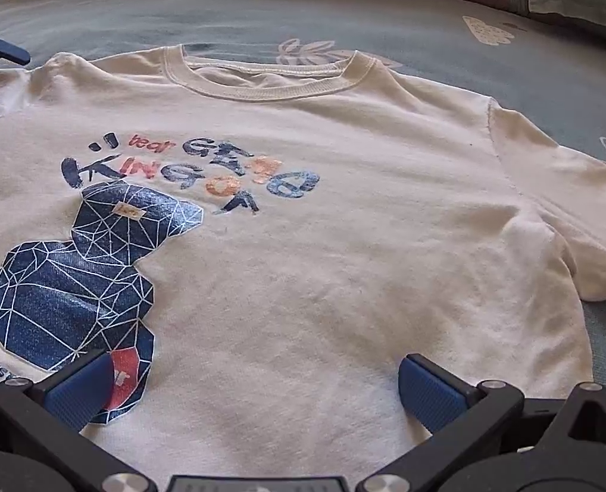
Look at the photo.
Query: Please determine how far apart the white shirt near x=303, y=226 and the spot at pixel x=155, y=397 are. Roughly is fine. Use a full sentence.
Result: Taking depth into account, the white shirt near x=303, y=226 and the spot at pixel x=155, y=397 are 4 inches apart.
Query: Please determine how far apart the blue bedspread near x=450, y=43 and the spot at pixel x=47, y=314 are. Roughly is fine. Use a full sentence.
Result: Taking depth into account, the blue bedspread near x=450, y=43 and the spot at pixel x=47, y=314 are 18 inches apart.
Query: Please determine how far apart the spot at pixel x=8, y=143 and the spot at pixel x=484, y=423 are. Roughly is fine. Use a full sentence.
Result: Taking depth into account, the spot at pixel x=8, y=143 and the spot at pixel x=484, y=423 are 12 inches apart.
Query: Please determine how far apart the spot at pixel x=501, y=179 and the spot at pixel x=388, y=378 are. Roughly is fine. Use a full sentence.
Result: Taking depth into account, the spot at pixel x=501, y=179 and the spot at pixel x=388, y=378 are 6 inches apart.
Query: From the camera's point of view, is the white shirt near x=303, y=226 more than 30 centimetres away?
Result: no
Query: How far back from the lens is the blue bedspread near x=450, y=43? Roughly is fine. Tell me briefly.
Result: The depth of the blue bedspread near x=450, y=43 is 17 inches.
